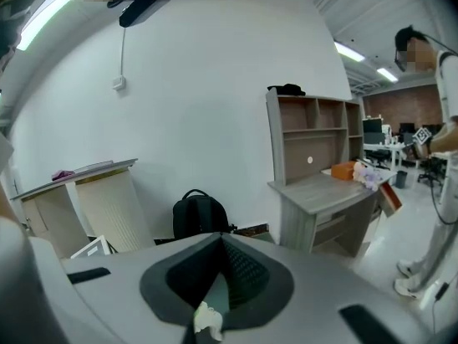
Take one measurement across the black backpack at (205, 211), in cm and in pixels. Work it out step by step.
True size ≈ 27.0 cm
Edges: (173, 216), (223, 209)
Apparent size = √((223 − 173)² + (216 − 209)²) = 50 px
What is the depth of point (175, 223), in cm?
62.9
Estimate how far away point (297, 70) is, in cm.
69.7
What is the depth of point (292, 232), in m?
0.715
